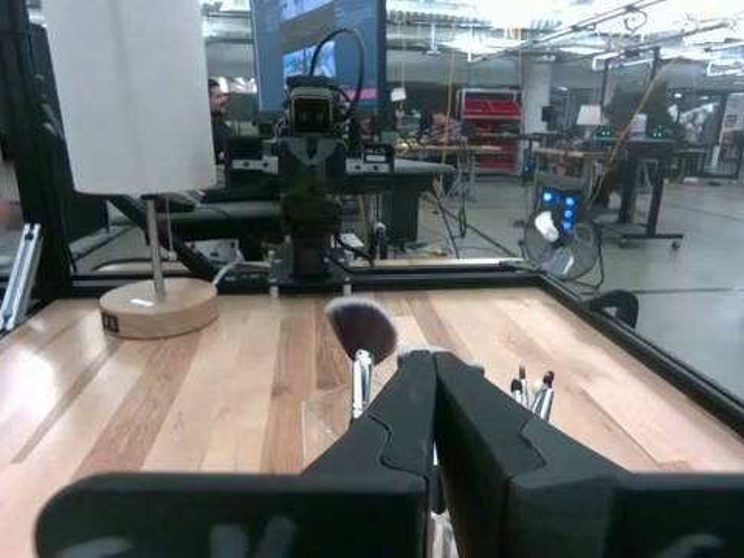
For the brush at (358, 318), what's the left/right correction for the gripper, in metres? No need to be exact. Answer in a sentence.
To line the gripper up with the brush at (358, 318), it needs to move 0.03 metres to the left.
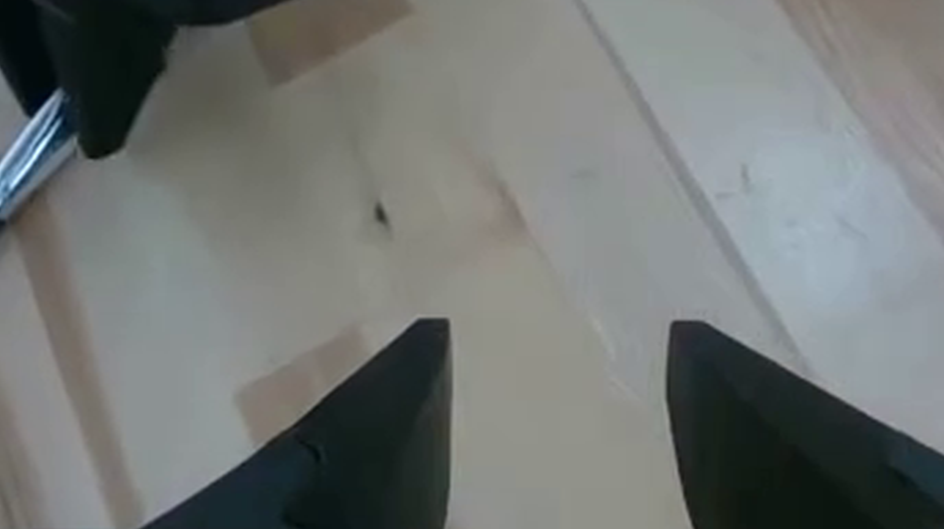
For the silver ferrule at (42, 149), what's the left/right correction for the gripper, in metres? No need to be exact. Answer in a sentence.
To line the gripper up with the silver ferrule at (42, 149), it needs to move 0.14 metres to the left.
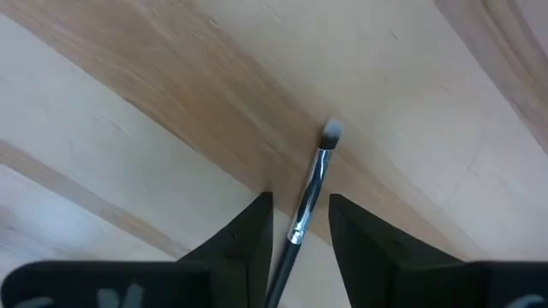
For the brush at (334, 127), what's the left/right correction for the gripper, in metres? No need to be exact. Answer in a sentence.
To line the gripper up with the brush at (334, 127), it needs to move 0.01 metres to the right.
